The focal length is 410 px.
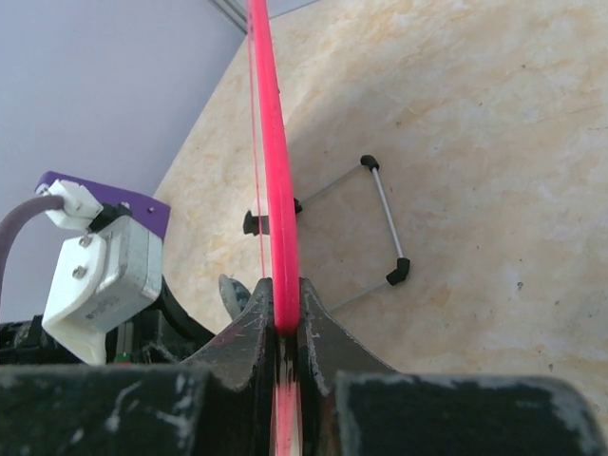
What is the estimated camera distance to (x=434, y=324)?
31.1cm

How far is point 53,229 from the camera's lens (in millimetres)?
789

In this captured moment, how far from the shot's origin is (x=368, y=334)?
1.136 ft

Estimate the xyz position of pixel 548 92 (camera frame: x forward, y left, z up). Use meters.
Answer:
(0.334, -0.200, 0.111)

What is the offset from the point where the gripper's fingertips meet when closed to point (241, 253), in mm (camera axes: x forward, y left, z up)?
(378, 75, -11)

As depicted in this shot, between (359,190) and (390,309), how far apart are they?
0.141 m

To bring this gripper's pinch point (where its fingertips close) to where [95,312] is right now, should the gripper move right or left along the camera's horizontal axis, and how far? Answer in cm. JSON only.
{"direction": "left", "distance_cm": 8.5}

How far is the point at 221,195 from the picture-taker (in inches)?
25.08

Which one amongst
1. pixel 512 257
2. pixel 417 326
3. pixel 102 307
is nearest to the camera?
pixel 102 307

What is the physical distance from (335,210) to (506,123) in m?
0.182

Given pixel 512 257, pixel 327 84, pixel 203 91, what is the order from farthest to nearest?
pixel 203 91, pixel 327 84, pixel 512 257

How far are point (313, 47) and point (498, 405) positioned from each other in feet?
2.271

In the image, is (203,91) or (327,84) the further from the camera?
(203,91)

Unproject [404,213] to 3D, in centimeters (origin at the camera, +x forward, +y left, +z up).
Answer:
(38.0, -9.2, 1.4)

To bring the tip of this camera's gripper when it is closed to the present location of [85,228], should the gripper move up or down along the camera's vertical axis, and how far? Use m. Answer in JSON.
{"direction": "up", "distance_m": 0.021}

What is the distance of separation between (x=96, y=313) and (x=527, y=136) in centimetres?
33.0

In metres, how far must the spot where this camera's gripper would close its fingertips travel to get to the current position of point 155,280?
0.072

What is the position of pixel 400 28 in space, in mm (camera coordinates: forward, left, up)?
(517, -121, 251)

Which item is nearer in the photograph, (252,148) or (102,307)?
(102,307)

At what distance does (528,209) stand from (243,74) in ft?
2.109

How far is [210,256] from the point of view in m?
0.578

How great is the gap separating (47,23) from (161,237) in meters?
0.439

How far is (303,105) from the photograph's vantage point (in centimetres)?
59.1

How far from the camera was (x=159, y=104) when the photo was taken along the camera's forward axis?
0.867m

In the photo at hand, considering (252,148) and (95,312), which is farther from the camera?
(252,148)

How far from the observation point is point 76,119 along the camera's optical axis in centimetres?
78.0

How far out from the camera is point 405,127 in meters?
0.429
